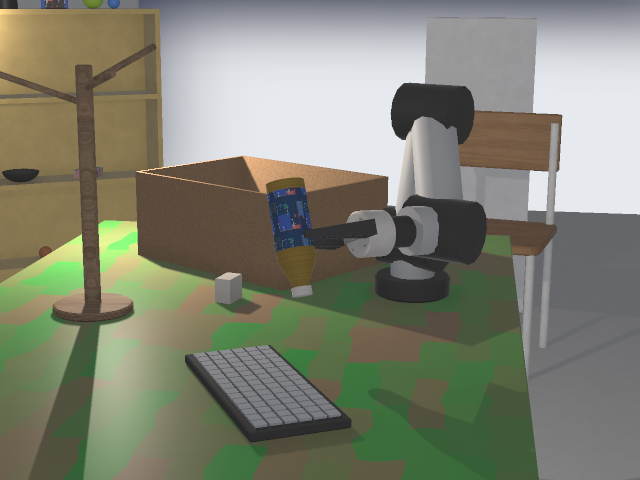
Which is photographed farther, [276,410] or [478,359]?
[478,359]

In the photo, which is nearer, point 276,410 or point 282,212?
point 276,410

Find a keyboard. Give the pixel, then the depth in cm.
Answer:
(265, 393), 139.5 cm

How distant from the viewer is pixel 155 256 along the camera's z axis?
2.16m

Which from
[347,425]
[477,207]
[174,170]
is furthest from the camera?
[174,170]

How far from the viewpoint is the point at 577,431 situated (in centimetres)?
321.6

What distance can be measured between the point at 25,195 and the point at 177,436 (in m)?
2.78

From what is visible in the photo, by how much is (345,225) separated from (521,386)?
34.9 centimetres

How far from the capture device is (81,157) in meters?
1.74

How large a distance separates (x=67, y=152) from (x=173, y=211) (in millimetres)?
1963

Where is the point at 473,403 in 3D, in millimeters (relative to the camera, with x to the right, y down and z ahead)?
(199, 212, 1413)

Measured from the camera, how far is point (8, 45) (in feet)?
12.39

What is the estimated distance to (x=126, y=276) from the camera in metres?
2.03

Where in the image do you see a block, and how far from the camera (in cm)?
[228, 288], 184.5 cm

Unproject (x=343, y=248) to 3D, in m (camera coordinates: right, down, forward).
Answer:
(0.044, 0.016, 2.048)

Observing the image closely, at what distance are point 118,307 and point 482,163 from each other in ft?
7.75

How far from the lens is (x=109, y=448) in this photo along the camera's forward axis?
1.26 metres

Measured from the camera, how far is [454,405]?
1406 mm

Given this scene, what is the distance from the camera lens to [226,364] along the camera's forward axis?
1503 millimetres
